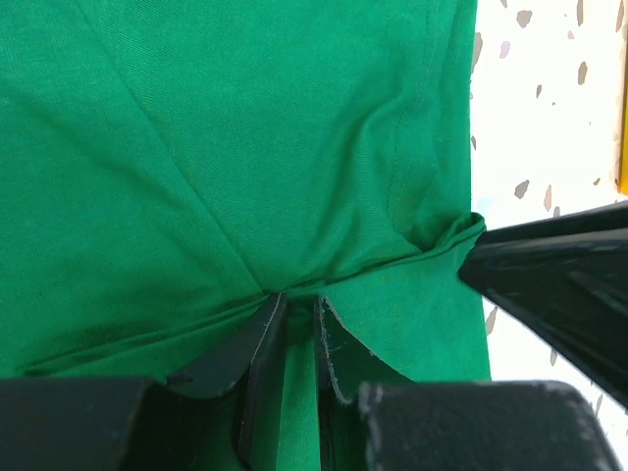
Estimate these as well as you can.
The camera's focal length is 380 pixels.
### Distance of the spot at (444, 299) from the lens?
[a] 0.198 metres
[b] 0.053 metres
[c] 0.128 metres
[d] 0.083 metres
a

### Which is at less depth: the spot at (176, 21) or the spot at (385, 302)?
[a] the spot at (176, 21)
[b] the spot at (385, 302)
a

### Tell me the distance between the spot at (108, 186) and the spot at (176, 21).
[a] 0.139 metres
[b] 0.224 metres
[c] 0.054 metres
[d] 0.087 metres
c

